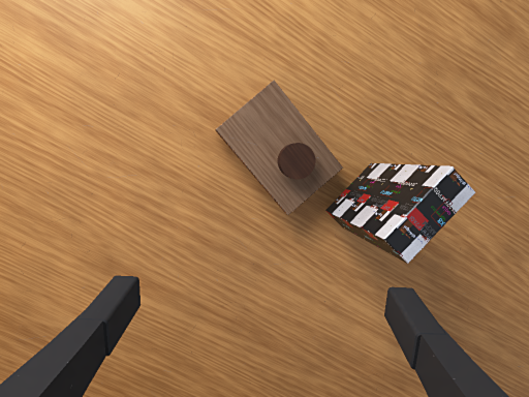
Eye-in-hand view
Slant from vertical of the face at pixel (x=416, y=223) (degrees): 90
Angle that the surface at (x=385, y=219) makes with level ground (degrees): 90
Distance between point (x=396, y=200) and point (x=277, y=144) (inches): 5
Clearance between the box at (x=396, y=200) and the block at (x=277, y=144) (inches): 1
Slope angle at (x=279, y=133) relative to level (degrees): 0
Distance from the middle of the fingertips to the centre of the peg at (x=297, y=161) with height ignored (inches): 3
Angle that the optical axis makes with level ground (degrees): 80
